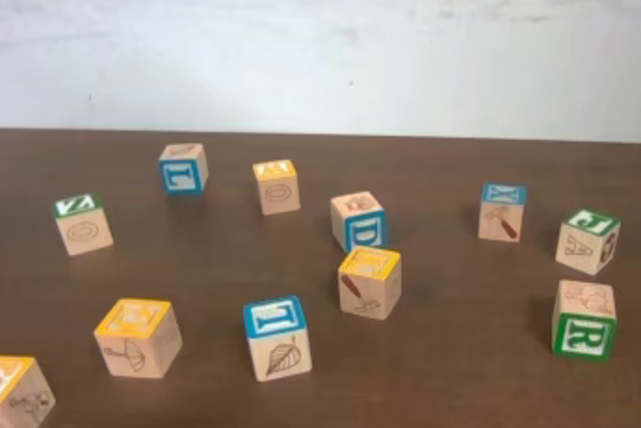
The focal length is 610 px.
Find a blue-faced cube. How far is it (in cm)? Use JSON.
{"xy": [181, 160], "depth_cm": 49.0}
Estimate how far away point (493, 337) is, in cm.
35.3
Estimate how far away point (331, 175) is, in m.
0.53
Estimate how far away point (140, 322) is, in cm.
31.6
